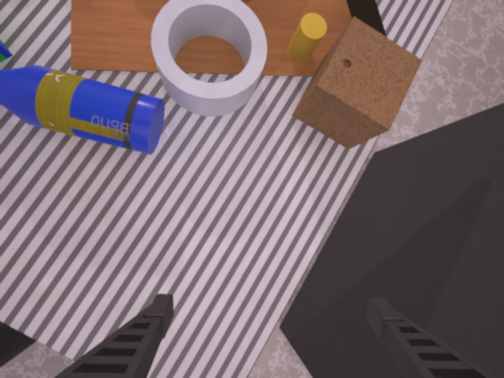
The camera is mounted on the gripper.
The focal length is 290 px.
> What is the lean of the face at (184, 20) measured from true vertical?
0°.
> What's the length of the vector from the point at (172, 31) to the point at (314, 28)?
0.138 m.
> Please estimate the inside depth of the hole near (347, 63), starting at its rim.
0.005 m.
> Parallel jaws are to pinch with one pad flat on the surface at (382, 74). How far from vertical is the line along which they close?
0°.
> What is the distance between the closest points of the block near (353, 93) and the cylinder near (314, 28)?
0.013 m.
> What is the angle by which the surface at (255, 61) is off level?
0°.
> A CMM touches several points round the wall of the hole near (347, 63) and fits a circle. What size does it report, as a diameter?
0.008 m.
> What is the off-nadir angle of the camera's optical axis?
10°.
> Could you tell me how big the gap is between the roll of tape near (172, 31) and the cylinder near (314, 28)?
0.039 m.
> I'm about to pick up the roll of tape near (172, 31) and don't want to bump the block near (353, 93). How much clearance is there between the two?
0.049 m.
